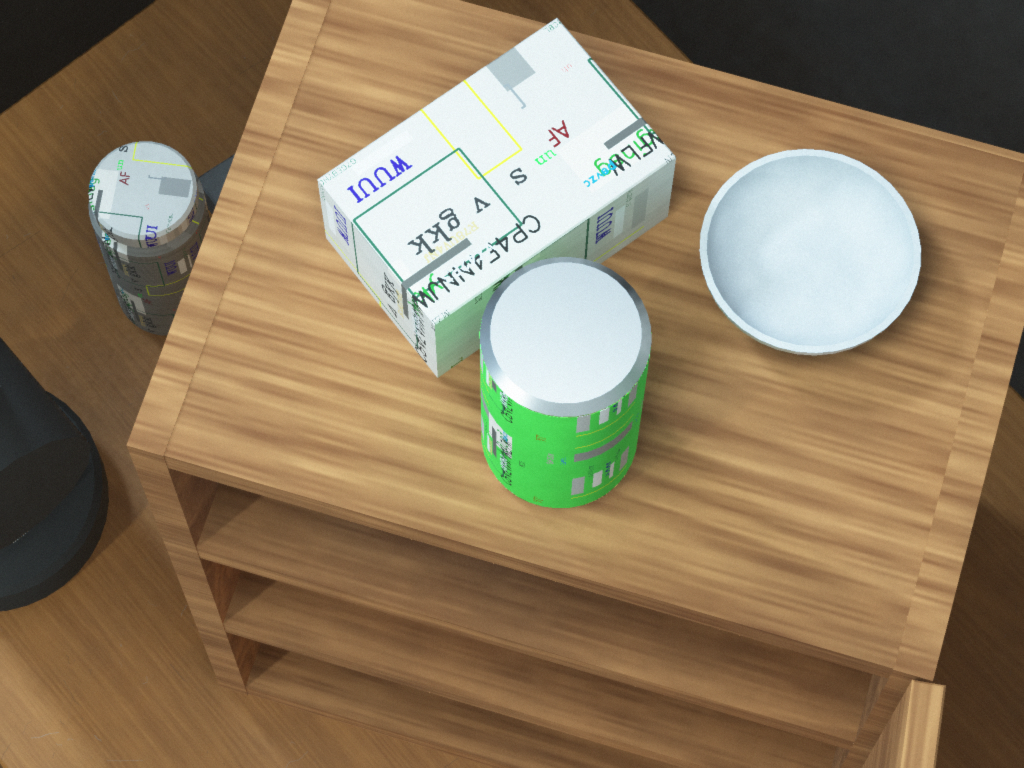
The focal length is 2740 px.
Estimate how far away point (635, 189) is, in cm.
113.8
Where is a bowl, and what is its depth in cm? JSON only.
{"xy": [810, 252], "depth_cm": 118.7}
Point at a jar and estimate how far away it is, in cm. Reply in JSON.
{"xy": [148, 228], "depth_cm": 148.9}
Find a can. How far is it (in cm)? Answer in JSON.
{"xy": [562, 380], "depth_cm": 103.9}
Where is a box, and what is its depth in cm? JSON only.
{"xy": [495, 190], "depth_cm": 113.2}
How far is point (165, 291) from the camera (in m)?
1.553
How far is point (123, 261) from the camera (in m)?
1.518
